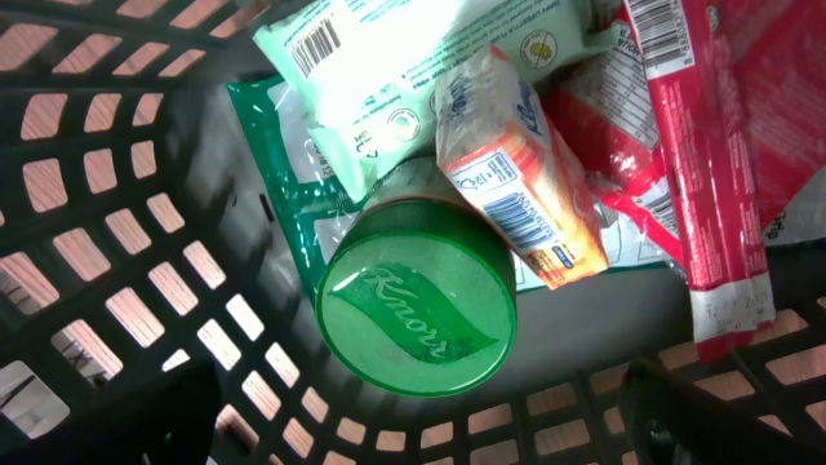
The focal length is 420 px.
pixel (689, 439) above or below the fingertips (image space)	Below.
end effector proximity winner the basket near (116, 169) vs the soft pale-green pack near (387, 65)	The soft pale-green pack.
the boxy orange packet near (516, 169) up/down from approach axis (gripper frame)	Up: 37 millimeters.
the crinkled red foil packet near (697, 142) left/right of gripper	Right.
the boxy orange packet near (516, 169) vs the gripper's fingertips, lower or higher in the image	Higher.
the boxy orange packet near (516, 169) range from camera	114 millimeters.
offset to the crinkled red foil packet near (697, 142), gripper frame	Right: 99 millimeters / up: 36 millimeters / forward: 75 millimeters.
